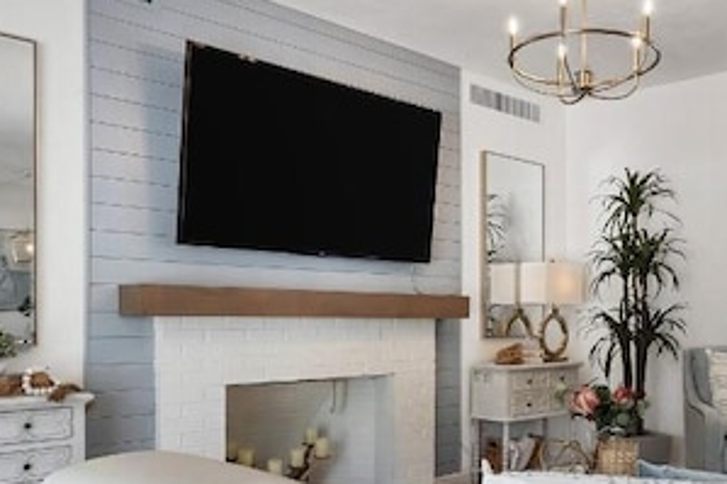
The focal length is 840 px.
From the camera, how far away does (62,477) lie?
5.56 feet

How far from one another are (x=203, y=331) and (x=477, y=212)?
193cm

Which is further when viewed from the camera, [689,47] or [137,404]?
[689,47]

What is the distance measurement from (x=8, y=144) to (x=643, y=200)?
346cm

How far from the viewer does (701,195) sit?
194 inches

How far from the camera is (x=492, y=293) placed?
16.3 feet

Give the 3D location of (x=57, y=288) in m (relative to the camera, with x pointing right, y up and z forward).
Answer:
(-1.16, -0.19, 3.50)

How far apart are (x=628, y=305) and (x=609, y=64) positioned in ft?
4.84

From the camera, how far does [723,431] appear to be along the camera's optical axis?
383 cm

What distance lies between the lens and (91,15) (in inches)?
146

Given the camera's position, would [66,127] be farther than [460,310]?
No

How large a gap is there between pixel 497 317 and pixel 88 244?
8.08ft

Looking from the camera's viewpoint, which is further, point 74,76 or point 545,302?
point 545,302

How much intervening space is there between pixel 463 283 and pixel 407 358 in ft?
2.20

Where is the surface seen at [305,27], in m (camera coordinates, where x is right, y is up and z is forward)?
(-0.26, 1.05, 4.35)

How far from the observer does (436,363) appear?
480 centimetres

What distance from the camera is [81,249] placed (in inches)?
141

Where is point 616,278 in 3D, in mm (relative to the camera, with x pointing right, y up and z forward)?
(1670, -236, 5328)

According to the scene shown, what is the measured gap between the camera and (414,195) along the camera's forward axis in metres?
4.62

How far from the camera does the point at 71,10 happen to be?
144 inches

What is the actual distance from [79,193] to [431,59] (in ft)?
7.06
